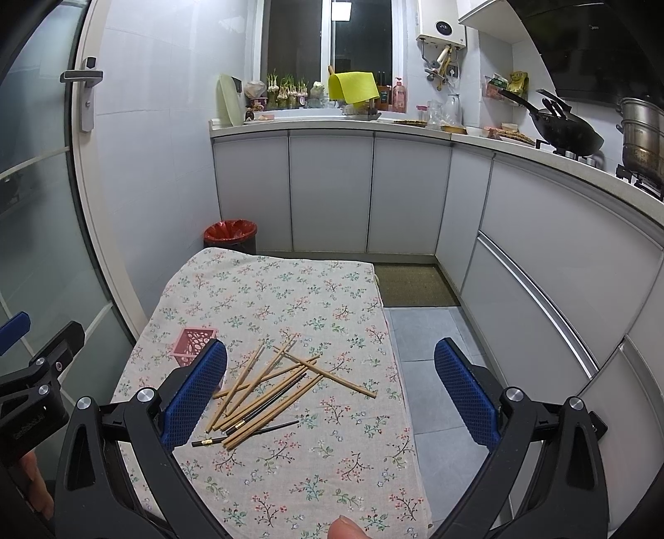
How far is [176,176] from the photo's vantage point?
2.720ft

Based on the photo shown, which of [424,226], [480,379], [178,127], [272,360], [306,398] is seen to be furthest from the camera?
[424,226]

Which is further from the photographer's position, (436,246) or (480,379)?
(436,246)

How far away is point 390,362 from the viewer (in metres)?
0.49

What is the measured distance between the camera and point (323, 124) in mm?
1029

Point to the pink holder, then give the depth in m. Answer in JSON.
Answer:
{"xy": [193, 340], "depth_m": 0.443}

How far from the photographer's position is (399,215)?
127.2 cm

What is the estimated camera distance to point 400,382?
453mm

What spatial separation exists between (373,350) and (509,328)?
51.6 cm

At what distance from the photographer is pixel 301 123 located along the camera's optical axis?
1.03 m

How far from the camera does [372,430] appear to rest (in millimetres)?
365

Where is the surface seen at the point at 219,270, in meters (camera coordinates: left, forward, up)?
(0.358, 0.759, 0.001)

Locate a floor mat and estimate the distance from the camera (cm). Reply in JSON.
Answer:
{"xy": [415, 286], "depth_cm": 126.7}

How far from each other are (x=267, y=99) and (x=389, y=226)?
120.8 cm

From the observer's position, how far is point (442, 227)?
4.175ft

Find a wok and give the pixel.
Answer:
[565,129]

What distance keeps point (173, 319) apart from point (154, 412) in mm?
632

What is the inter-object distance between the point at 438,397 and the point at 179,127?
139.0 centimetres

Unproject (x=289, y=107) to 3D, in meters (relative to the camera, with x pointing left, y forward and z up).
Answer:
(0.285, 1.460, 1.108)
